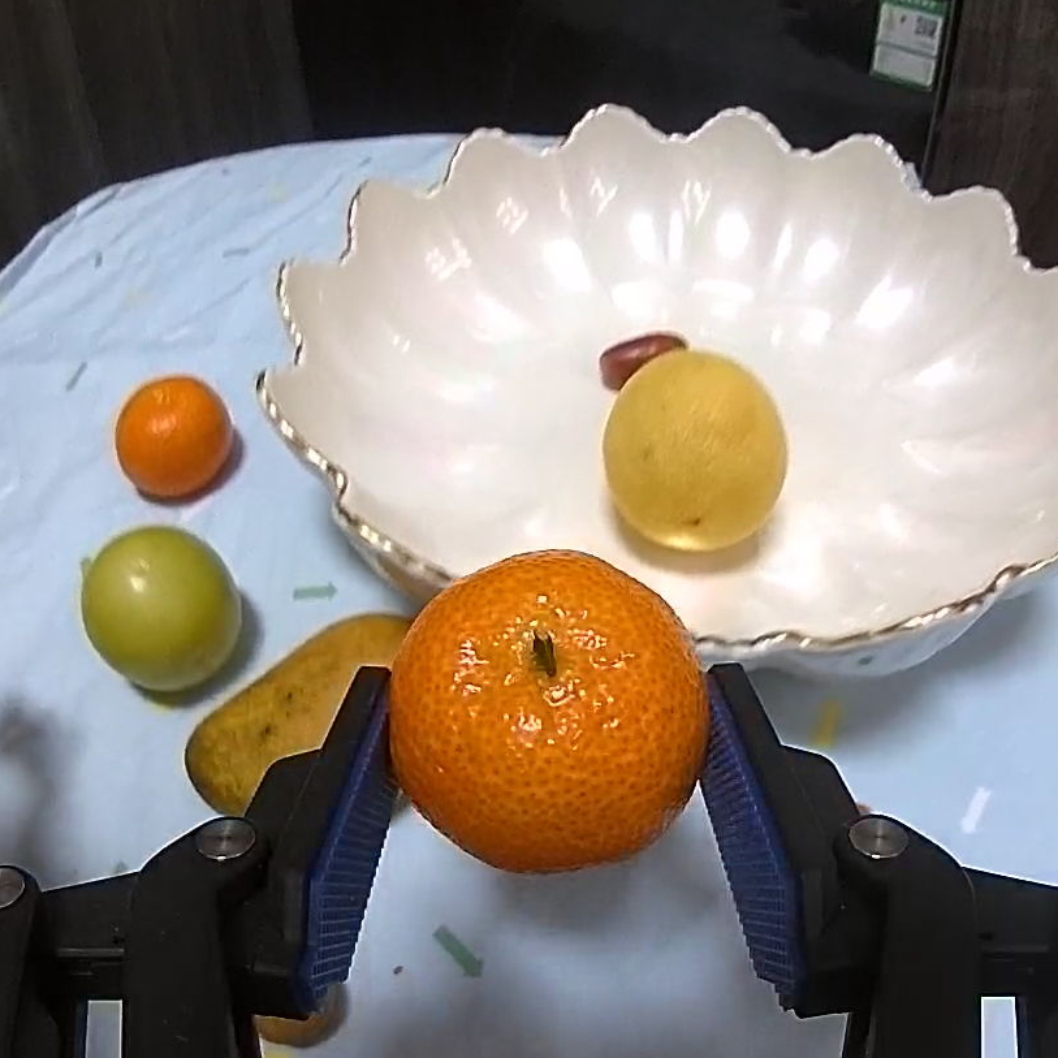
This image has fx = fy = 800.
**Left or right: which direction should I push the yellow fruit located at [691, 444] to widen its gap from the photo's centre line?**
right

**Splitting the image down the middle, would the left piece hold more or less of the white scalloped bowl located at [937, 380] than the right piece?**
less

